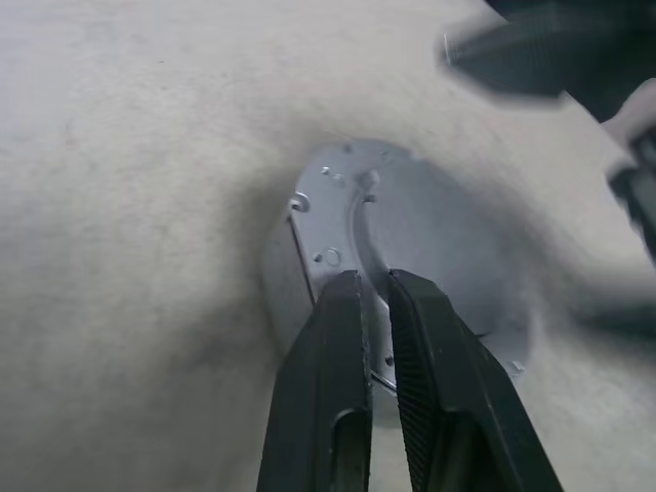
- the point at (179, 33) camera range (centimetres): 17.0
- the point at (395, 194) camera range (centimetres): 12.9
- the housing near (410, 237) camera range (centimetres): 12.1
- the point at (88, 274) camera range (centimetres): 10.3
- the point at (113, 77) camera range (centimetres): 14.0
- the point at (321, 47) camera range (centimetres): 22.1
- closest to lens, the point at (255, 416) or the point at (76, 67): point at (255, 416)
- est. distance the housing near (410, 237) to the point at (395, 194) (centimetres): 1.6
